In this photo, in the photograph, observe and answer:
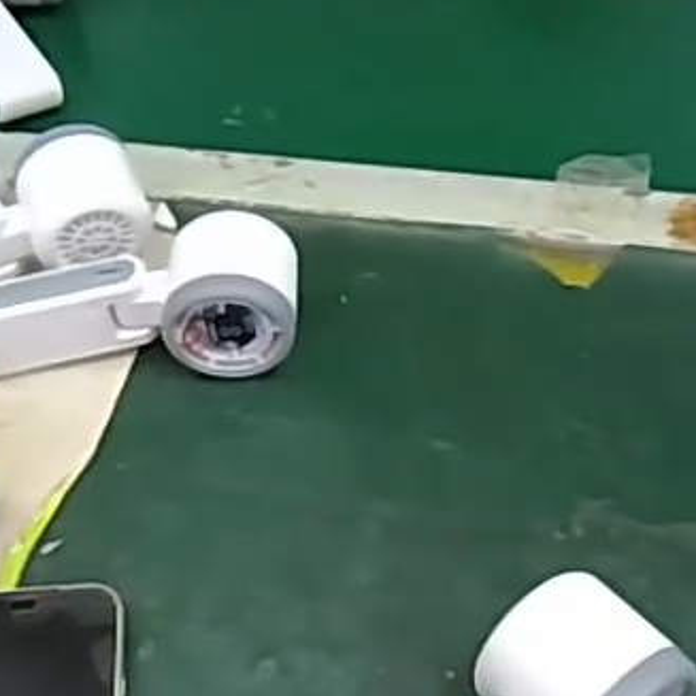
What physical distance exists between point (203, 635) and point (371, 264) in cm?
20.7

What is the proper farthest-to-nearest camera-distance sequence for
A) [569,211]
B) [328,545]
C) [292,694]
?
[569,211] > [328,545] > [292,694]

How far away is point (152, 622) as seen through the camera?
18.10 inches

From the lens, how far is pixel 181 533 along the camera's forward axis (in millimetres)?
490

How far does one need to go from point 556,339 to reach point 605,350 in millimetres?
22

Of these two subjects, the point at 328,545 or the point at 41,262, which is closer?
the point at 328,545

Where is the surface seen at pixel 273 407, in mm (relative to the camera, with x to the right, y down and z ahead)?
(-33, 27, 532)

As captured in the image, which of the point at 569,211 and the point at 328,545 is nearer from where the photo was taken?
the point at 328,545

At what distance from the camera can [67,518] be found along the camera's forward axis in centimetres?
49.6

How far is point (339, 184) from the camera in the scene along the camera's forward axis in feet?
2.028

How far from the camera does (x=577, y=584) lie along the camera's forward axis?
16.26 inches

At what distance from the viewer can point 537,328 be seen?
0.550 meters

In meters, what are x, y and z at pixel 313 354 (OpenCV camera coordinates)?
(-0.016, 0.003, 0.550)

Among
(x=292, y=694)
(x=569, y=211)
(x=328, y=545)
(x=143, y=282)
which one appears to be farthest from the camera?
(x=569, y=211)

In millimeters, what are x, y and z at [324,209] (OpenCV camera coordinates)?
(-12, -69, 607)

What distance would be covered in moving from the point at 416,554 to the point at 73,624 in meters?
0.139

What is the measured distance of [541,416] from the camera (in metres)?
0.525

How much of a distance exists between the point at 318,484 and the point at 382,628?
74 millimetres

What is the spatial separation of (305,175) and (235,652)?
0.272 metres

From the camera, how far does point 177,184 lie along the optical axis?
624mm

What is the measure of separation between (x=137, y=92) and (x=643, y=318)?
0.458 metres

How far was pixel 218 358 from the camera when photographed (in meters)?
0.537

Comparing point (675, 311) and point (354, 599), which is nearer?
point (354, 599)
